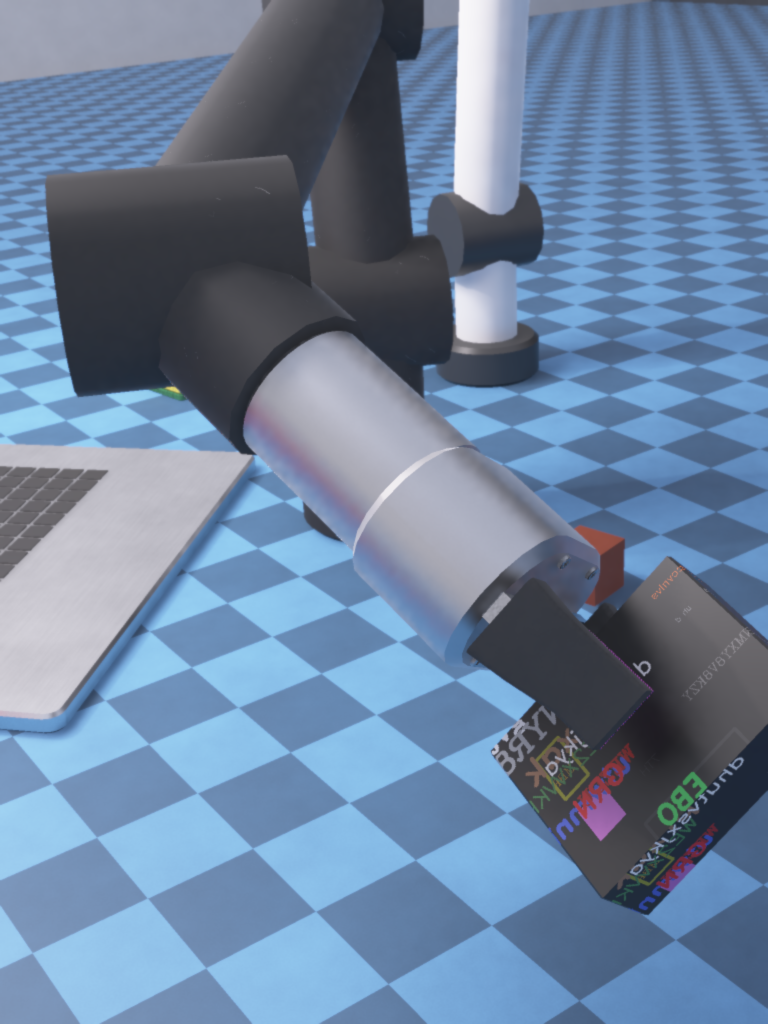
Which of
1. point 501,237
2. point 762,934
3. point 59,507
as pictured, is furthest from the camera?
point 501,237

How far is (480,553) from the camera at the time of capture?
0.402 meters

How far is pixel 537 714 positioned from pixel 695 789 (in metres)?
0.063

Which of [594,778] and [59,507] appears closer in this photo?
[594,778]

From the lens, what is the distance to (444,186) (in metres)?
1.901

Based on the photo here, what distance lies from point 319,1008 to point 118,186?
0.318 m

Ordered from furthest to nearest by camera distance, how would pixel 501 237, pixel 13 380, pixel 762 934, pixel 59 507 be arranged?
pixel 13 380 > pixel 501 237 > pixel 59 507 > pixel 762 934

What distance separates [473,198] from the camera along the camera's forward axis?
1.084 meters

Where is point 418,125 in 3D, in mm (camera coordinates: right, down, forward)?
(61, -688, 2392)

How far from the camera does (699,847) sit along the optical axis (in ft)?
1.317

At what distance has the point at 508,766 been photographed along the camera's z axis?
1.416ft

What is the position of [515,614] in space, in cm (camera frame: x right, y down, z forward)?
(3.8, 3.0, 38.8)

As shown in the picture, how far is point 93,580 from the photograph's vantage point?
32.52 inches

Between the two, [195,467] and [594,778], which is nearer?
[594,778]

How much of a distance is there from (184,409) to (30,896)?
0.601m

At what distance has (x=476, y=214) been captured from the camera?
1084mm

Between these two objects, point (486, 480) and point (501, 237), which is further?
point (501, 237)

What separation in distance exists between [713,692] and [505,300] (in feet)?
2.514

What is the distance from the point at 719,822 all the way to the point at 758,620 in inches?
15.15

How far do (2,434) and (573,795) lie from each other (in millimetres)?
792

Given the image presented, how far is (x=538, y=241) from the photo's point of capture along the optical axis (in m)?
1.110

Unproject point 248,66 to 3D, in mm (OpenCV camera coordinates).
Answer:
(-63, -206, 621)

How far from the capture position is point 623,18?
3956 millimetres
